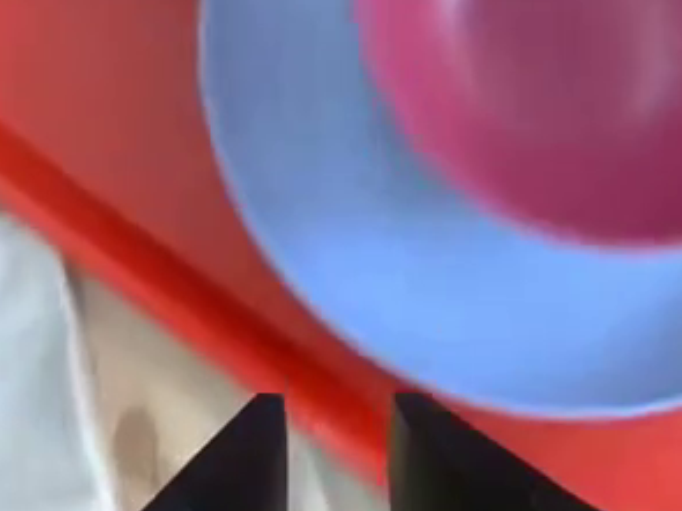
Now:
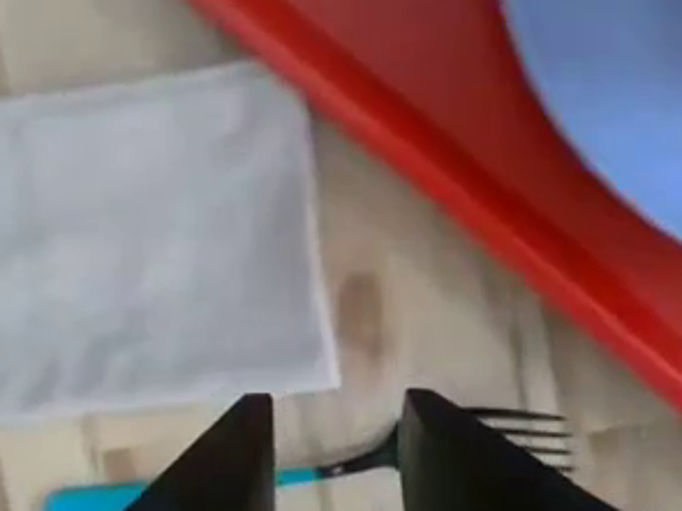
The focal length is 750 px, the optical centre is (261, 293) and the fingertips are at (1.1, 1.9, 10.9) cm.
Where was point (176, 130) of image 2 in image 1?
out of view
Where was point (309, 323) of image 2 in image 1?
[82, 459]
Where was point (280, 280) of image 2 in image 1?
[53, 421]
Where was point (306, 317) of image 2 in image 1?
[78, 454]
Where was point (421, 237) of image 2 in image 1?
[186, 370]
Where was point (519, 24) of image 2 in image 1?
[230, 177]
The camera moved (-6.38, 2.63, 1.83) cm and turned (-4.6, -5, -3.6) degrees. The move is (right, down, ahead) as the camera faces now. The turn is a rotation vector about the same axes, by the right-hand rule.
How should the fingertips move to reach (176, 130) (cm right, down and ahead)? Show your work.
Match in image 1: out of view, so can't triangulate
Estimated depth: about 27.6 cm
Right of the camera = (x - centre x) * depth / focal length = (176 - 261) * 27.6 / 750 = -3.1 cm
Down from the camera = (y - centre y) * depth / focal length = (130 - 293) * 27.6 / 750 = -6.0 cm
Offset = (right, down, depth) - fingertips = (-3.1, -6.0, 27.6) - (1.1, 1.9, 10.9) = (-4.2, -7.9, 16.7) cm
Is that point where the fingertips would close? no
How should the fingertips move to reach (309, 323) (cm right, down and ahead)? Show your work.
Match in image 1: (82, 459)
Lens distortion: small
Corrected for the turn = (82, 459) rotated by (4.6, 5, 3.6) degrees = (144, 385)
Shift in x = 144 - 309 = -165 px
Pixels from centre = 144 - 261 = -117 px
Depth = (focal length * move right - pixels from centre * move ahead) / shift = (750 * (-6.38) - (-117) * 1.83) / (-165) = (-4785 - (-214.11)) / (-165) = -4570.89 / (-165) = 27.7 cm
Right of the camera = (x - centre x) * depth / focal length = (309 - 261) * 27.7 / 750 = 1.8 cm
Down from the camera = (y - centre y) * depth / focal length = (323 - 293) * 27.7 / 750 = 1.1 cm
Offset = (right, down, depth) - fingertips = (1.8, 1.1, 27.7) - (1.1, 1.9, 10.9) = (0.7, -0.8, 16.8) cm
Is that point where the fingertips would close? no
